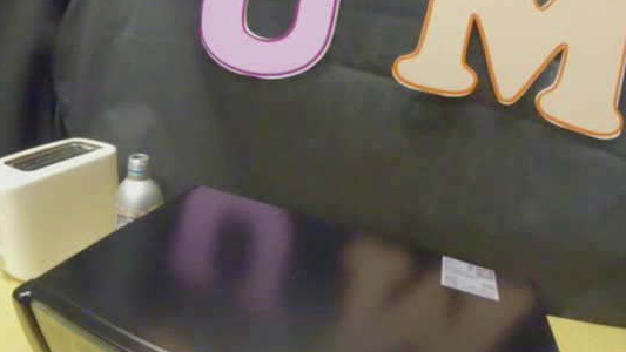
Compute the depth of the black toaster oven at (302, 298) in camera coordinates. 20.8 centimeters
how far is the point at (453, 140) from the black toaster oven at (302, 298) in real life 40.9 centimeters
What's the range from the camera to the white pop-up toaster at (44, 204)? 40.0 centimeters
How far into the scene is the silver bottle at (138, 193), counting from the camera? 42.9 centimeters
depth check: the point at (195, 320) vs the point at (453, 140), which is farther the point at (453, 140)
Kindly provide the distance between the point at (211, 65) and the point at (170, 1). 17.3 centimeters
